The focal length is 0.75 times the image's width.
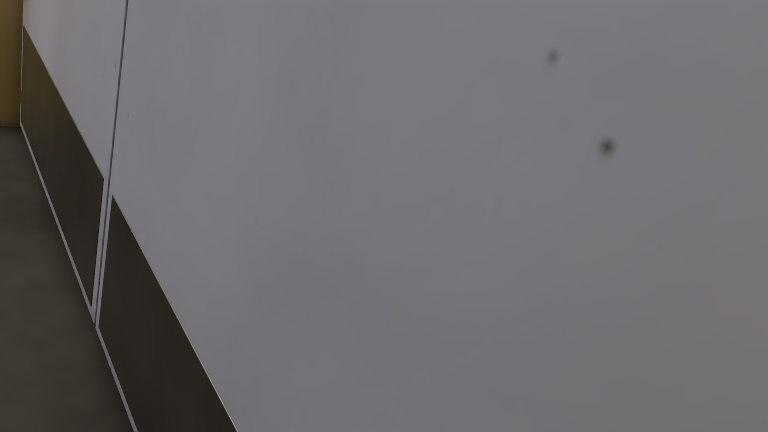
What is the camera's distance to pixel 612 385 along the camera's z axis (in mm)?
227

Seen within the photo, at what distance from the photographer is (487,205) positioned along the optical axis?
27.2cm

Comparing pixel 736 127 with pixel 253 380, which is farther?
pixel 253 380

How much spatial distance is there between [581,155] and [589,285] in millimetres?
52

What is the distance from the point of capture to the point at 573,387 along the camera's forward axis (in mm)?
240

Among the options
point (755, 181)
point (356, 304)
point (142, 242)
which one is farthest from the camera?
point (142, 242)

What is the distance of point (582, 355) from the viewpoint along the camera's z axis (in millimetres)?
236

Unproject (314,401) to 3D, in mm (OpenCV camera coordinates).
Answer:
(-48, 128, 401)

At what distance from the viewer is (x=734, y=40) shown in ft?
0.615

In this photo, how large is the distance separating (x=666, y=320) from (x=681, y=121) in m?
0.071

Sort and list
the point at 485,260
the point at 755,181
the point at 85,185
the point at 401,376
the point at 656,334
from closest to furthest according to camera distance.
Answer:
1. the point at 755,181
2. the point at 656,334
3. the point at 485,260
4. the point at 401,376
5. the point at 85,185

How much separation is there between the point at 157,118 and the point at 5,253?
585 millimetres

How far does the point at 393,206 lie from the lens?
1.066 feet

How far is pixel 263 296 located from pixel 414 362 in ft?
0.578

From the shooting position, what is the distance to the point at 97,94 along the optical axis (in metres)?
0.820

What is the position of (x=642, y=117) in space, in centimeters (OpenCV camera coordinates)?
(9.5, -3.6, 21.2)

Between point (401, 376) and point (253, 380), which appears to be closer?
point (401, 376)

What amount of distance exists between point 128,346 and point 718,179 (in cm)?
73.6

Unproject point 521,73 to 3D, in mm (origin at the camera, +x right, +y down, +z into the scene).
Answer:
(60, -62, 253)

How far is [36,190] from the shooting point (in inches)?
47.39

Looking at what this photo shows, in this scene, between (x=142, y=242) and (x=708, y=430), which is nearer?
(x=708, y=430)

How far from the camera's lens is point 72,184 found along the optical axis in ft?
3.181

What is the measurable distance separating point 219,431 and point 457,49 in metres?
0.417
